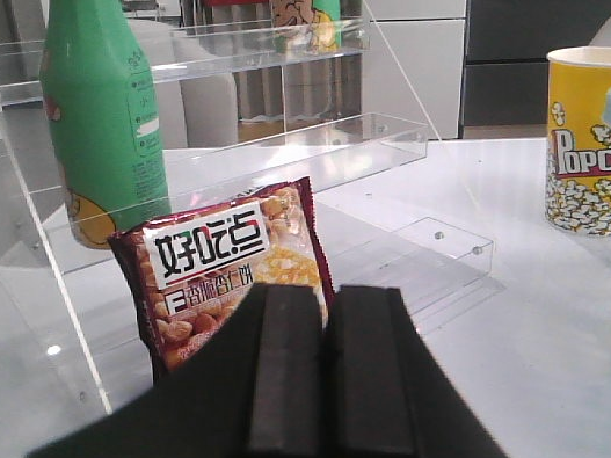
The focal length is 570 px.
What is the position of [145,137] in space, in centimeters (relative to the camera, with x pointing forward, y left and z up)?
(36.0, 10.0, 5.8)

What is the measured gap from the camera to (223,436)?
70 mm

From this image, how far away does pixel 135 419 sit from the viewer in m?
0.07

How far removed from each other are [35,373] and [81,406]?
0.06 m

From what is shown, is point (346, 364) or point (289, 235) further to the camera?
point (289, 235)

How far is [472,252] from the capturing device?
0.56 meters

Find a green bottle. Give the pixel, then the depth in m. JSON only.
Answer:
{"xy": [100, 96], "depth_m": 0.338}

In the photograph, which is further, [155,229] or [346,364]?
[155,229]

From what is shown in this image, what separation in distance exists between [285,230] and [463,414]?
31.6 cm

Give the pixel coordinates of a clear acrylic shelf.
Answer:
(303, 153)

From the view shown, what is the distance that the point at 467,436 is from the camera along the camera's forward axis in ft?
0.25

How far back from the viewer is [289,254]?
39.4 centimetres

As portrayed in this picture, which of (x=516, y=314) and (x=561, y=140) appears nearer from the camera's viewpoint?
(x=516, y=314)

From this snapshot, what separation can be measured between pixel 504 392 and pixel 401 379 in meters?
0.33

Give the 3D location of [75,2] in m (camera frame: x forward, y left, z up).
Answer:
(0.326, 0.131, 0.130)

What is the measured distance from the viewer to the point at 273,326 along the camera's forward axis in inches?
3.87

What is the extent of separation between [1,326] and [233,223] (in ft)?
0.82

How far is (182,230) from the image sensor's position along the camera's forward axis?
0.35 metres

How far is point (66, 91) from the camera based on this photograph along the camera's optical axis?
337 millimetres

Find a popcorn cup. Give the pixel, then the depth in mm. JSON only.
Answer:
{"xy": [591, 136], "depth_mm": 532}

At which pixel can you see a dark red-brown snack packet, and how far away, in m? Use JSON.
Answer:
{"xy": [227, 262], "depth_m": 0.367}
